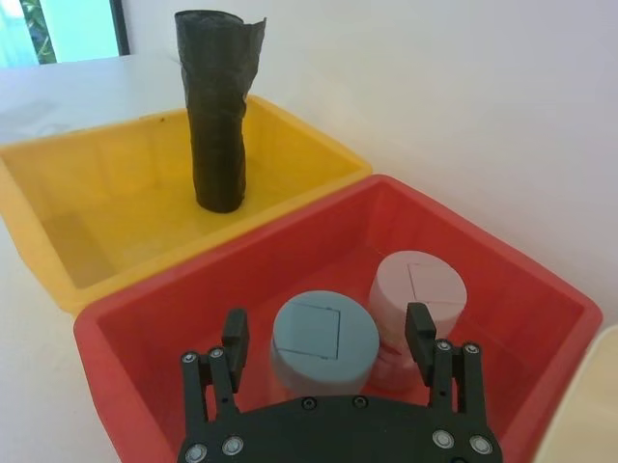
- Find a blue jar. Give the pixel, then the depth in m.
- <325, 340>, 0.147 m
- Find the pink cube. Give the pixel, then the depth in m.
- no pink cube in this image
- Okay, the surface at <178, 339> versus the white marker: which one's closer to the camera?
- not in the image
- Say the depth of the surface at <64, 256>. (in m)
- 0.277 m
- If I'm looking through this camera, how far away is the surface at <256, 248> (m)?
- 0.219 m
